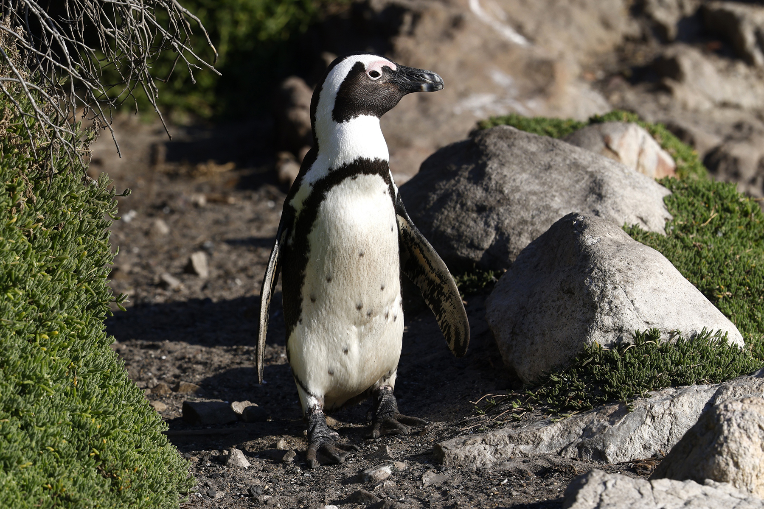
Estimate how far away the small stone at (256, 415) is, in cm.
886.7
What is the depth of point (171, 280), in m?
13.922
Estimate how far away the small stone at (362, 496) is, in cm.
611.3
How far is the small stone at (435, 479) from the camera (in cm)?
635.9
